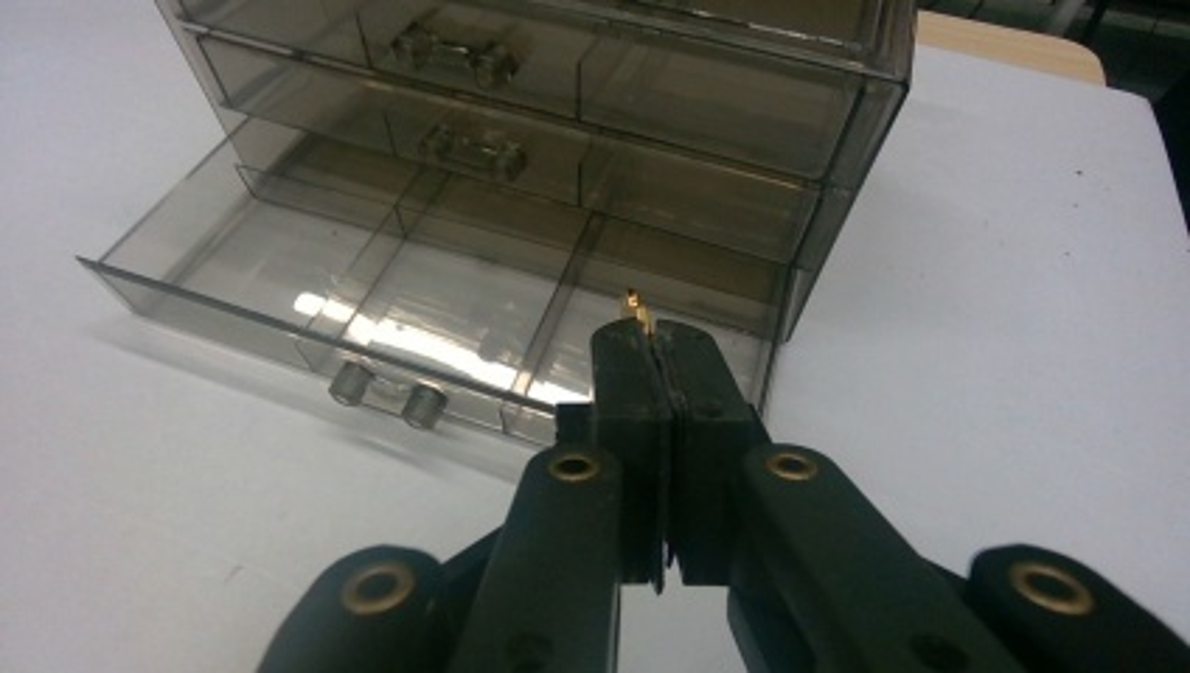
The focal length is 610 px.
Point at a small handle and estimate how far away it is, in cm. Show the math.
Pixel: (419, 46)
Opposite edges: (397, 38), (513, 72)
Span in pixels = sqrt((513 - 397)**2 + (72 - 38)**2) = 121 px
Actual span ~ 3.5 cm
Depth = focal length * actual span / span in pixels = 610 * 3.5 / 121 = 17.6 cm
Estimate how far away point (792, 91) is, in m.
0.151
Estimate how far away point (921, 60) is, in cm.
34.5
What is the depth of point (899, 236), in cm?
25.9
